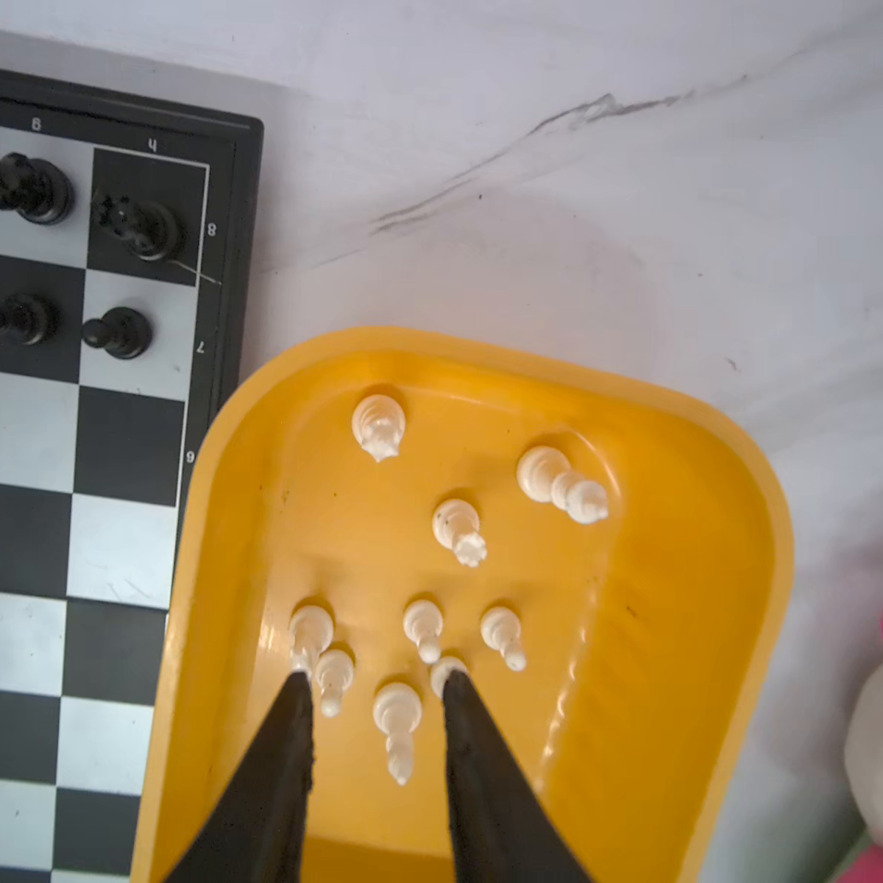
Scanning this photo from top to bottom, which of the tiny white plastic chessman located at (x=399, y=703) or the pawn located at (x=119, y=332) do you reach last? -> the tiny white plastic chessman
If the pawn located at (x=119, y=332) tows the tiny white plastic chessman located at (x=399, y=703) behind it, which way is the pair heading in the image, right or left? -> left
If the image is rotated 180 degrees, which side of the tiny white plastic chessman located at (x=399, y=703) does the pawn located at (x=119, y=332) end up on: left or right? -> right
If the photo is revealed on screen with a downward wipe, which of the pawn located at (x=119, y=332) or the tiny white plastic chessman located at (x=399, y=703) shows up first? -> the pawn
